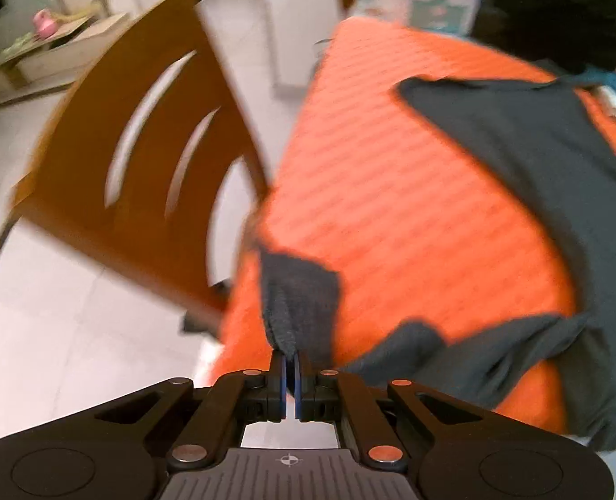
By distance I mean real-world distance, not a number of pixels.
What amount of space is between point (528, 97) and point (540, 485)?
51.7cm

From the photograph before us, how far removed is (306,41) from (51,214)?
138.3 cm

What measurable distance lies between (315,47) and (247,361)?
1.438m

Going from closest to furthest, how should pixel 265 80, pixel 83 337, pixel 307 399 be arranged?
1. pixel 307 399
2. pixel 83 337
3. pixel 265 80

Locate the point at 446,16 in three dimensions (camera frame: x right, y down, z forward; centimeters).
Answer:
(25.9, -43.8, 46.3)

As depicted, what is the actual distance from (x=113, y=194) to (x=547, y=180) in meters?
0.460

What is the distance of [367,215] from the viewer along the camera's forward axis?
0.906 feet

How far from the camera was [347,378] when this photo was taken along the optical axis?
99 millimetres

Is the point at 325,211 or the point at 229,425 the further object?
the point at 325,211

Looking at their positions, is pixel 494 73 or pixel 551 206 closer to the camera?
pixel 551 206

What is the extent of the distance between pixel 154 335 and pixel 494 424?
1.146 m

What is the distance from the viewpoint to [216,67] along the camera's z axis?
434 mm

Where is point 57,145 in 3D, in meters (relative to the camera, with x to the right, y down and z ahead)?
(-0.205, -0.090, 0.206)

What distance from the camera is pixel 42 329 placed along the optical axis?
3.316ft

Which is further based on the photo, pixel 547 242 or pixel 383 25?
pixel 383 25

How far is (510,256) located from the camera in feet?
0.840

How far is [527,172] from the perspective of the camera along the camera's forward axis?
0.298m

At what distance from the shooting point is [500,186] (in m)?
0.292

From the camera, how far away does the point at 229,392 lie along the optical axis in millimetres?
84

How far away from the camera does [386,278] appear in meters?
0.250

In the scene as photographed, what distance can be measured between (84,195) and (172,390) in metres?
0.247

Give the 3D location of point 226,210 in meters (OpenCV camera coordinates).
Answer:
(-0.316, -0.158, 1.270)

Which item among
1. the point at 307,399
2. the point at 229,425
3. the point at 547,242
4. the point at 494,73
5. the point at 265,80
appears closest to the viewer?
the point at 229,425
